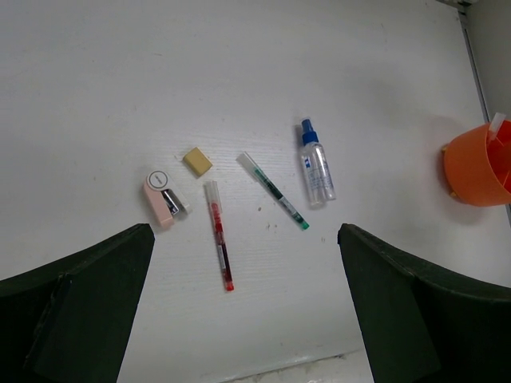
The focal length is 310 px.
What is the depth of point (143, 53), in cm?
41.2
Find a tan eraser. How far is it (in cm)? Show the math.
Position in the image: (196, 160)
Edge pixels: (188, 152), (206, 172)
Size in pixels = √((206 − 188)² + (172 − 152)²) = 27 px
Real size ≈ 3.3 cm
Depth = focal length × real size ÷ size in pixels = 310 × 3.3 ÷ 27 = 37.9 cm
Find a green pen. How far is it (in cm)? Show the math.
Position in the image: (276, 192)
Edge pixels: (240, 155), (308, 227)
Size in pixels = √((308 − 240)² + (227 − 155)²) = 99 px
Real size ≈ 14.1 cm
Depth = focal length × real size ÷ size in pixels = 310 × 14.1 ÷ 99 = 44.2 cm
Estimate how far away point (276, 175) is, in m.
0.451
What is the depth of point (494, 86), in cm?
74.2
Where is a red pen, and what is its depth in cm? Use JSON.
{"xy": [219, 246], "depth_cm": 39.3}
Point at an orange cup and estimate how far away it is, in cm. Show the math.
Position in the image: (476, 166)
Edge pixels: (476, 128), (476, 206)
Size in pixels = 206 − 128 = 78 px
Real size ≈ 13.8 cm
Depth = focal length × real size ÷ size in pixels = 310 × 13.8 ÷ 78 = 54.8 cm
